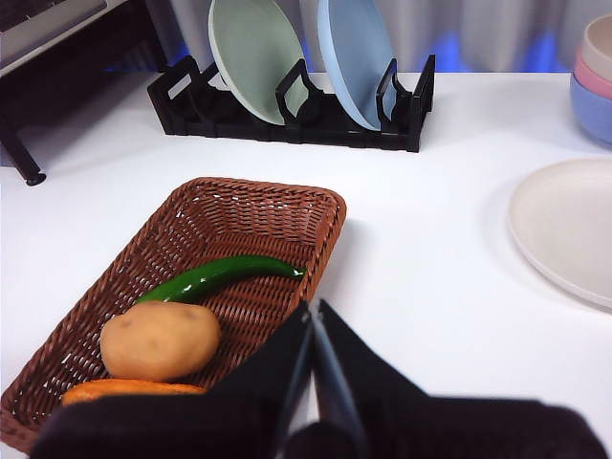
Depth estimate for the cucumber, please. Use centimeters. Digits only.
40.4

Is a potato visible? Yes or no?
yes

